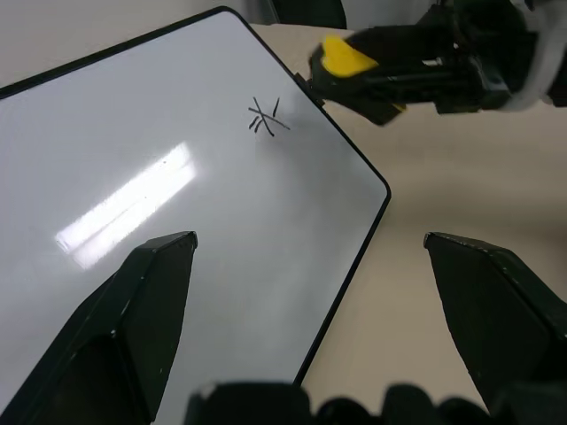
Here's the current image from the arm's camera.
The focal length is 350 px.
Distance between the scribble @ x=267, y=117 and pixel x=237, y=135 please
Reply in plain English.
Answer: Taking depth into account, the scribble @ x=267, y=117 and pixel x=237, y=135 are 33 mm apart.
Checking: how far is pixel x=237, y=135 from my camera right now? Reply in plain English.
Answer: The estimated depth of pixel x=237, y=135 from the camera is 243 mm.
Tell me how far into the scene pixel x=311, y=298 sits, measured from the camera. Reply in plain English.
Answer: In this image, the depth of pixel x=311, y=298 is roughly 239 mm.
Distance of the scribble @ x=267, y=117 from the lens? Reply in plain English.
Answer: From the lens, the scribble @ x=267, y=117 is about 263 mm away.
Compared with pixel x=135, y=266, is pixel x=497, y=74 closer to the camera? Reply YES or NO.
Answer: NO
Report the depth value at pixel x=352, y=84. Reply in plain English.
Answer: The scene depth at pixel x=352, y=84 is 196 mm.
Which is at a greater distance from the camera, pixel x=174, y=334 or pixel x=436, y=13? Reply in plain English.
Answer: Between pixel x=174, y=334 and pixel x=436, y=13, the object deeper in the scene is pixel x=436, y=13.
